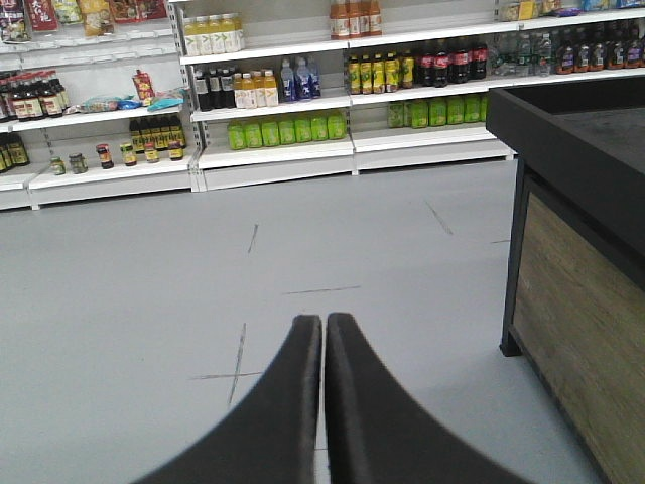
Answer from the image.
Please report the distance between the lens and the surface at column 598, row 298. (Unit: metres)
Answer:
0.93
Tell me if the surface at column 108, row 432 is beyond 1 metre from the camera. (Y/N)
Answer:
Y
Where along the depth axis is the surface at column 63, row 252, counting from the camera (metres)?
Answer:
2.31
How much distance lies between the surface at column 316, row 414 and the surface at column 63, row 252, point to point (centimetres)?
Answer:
252
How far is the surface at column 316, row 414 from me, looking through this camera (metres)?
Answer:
0.08
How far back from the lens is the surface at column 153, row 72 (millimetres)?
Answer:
2961
